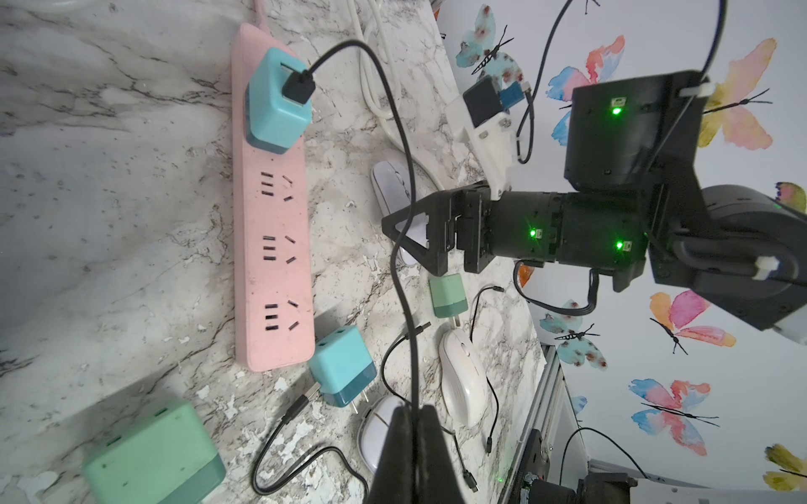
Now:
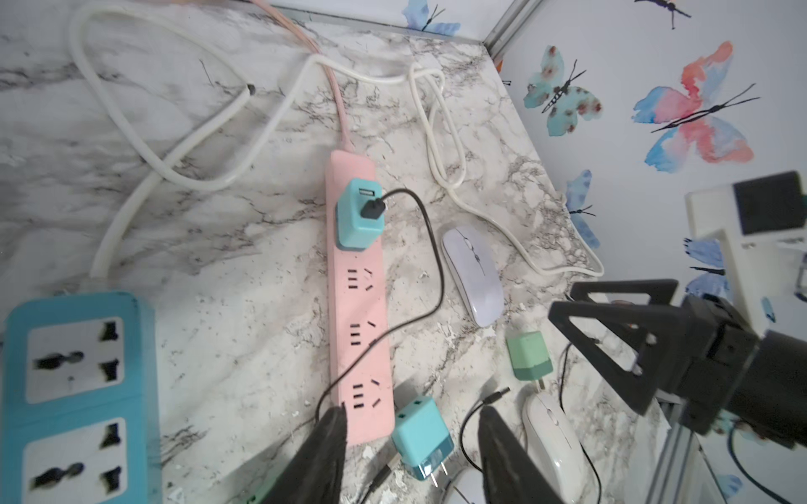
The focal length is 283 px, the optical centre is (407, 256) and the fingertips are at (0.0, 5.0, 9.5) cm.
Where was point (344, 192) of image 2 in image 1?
[259, 67]
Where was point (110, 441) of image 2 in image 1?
out of view
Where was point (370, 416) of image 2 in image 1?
[285, 340]
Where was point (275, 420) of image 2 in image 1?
[153, 347]
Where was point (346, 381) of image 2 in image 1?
[256, 300]
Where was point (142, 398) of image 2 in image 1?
out of view
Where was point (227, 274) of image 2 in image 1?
[68, 148]
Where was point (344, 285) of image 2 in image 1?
[255, 189]
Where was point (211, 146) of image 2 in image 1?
out of view
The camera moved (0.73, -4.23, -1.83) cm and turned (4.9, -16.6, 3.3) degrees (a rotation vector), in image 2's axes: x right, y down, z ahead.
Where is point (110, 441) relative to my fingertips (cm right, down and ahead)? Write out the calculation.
Same point in image 1: out of view, so can't triangulate
Depth by eye ≈ 14.2 cm
Right of the camera ≈ -15.0 cm
Down from the camera ≈ 8.7 cm
Offset = (right, down, depth) - fingertips = (-15.0, 8.7, 14.2) - (0.0, 5.0, 9.5) = (-15.0, 3.7, 4.7) cm
Between the fingers? no
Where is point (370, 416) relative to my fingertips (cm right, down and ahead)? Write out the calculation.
Same point in image 1: (285, 340)
Lens distortion: small, but non-square pixels can throw off triangulation
Depth by eye ≈ 21.3 cm
Right of the camera ≈ -2.8 cm
Down from the camera ≈ 11.3 cm
Offset = (right, down, depth) - fingertips = (-2.8, 11.3, 21.3) - (0.0, 5.0, 9.5) = (-2.8, 6.3, 11.8) cm
Between the fingers? no
